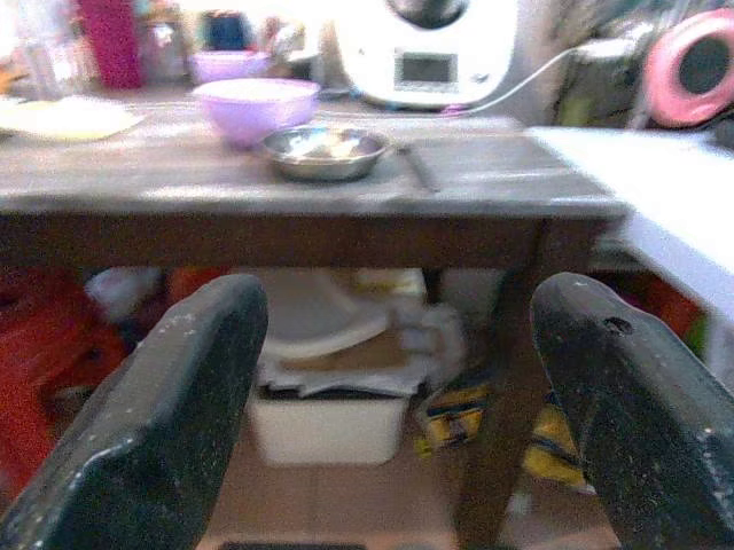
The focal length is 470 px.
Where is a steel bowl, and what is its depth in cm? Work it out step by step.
Location: (333, 163)
Opposite edges: (264, 153), (382, 153)
Span in the image = 382 - 264 = 118 px
Actual span ≈ 11.4 cm
Depth = focal length * actual span / span in the image = 470 * 11.4 / 118 = 45.4 cm
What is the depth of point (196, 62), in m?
0.814
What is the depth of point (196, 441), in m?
0.066
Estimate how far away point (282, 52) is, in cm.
90.5
